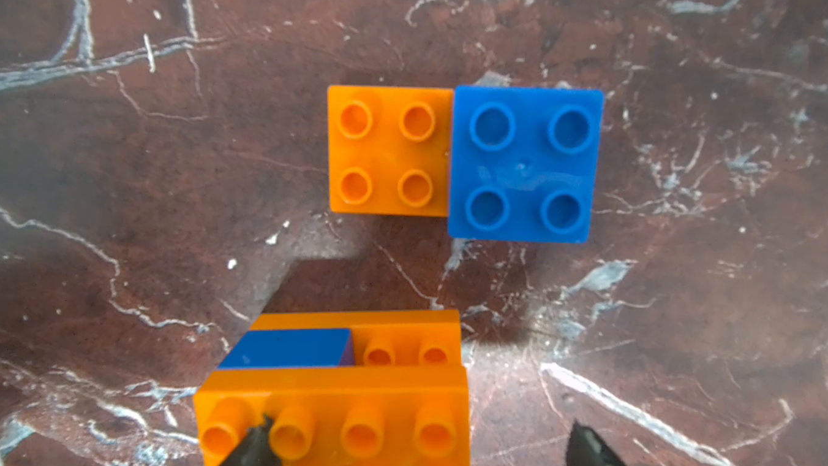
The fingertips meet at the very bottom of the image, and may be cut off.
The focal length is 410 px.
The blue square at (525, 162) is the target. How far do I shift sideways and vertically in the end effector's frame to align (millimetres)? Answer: right 22 millimetres, up 57 millimetres
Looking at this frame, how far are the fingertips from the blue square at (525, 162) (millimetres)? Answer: approx. 65 millimetres
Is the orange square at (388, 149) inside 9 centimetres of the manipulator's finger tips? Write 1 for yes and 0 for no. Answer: 1
